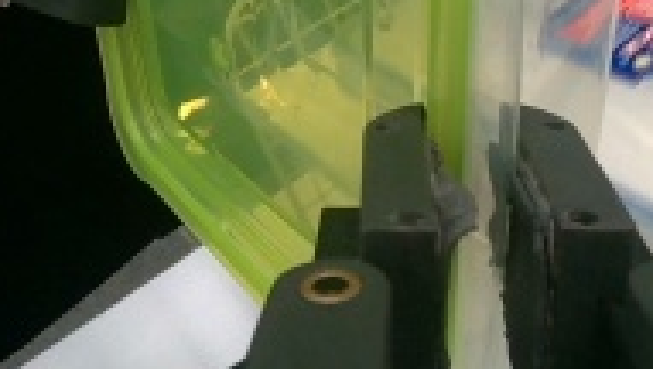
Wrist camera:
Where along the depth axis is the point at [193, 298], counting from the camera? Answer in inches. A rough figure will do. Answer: Looks like 24 inches.
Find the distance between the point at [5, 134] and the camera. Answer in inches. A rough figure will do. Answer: 47 inches or so.
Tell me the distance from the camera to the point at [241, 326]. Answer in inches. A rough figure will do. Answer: It's roughly 22 inches from the lens.
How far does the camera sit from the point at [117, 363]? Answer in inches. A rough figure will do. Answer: Estimated at 23 inches.
